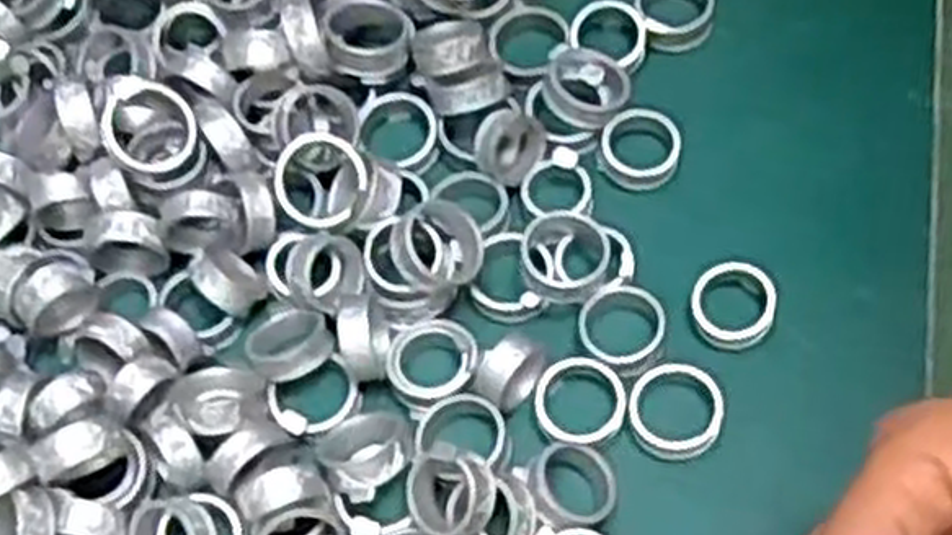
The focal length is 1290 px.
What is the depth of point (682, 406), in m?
0.368
